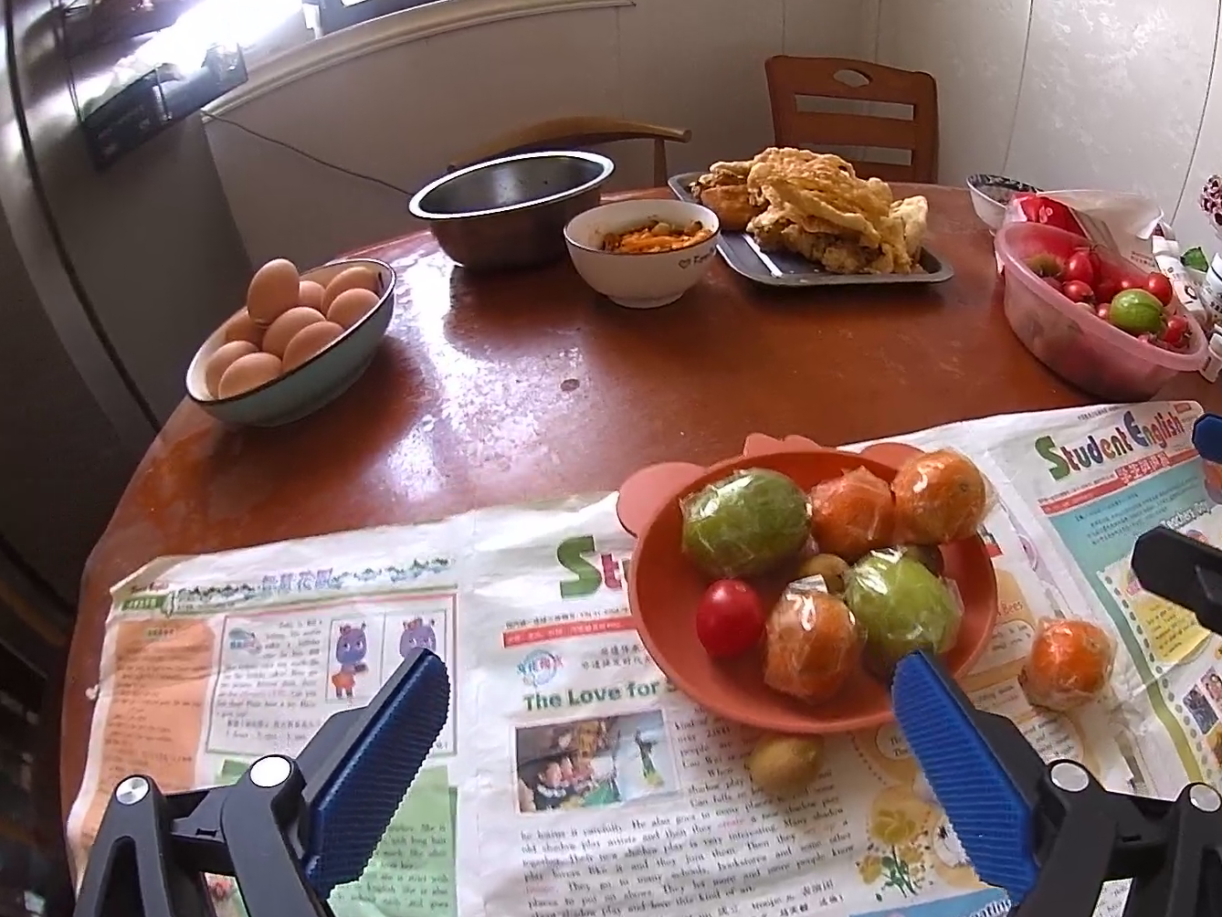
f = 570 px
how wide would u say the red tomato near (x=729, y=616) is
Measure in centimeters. ~2.7 centimeters.
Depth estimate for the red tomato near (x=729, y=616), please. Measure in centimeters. ~20.8 centimeters.
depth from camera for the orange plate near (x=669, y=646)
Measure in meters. ~0.209 meters.
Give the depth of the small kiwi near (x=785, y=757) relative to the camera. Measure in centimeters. ~17.6 centimeters.
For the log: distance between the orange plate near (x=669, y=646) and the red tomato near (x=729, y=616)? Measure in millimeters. ~25 millimeters.
